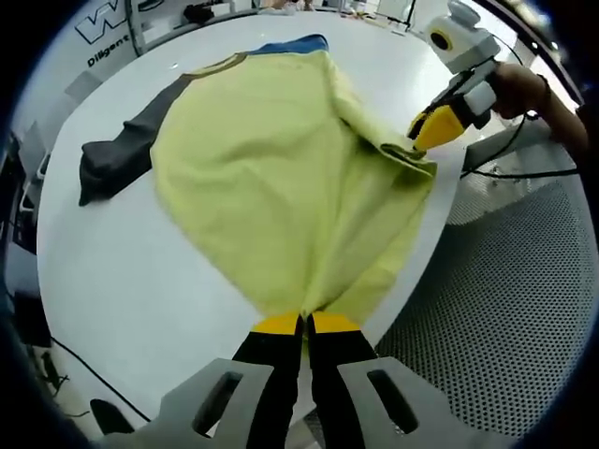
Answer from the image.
- the yellow shirt located at (281, 179) camera distance (millimeters): 156
- pixel (197, 288) z-depth (millimeters): 119
- pixel (443, 228) z-depth (millimeters): 158
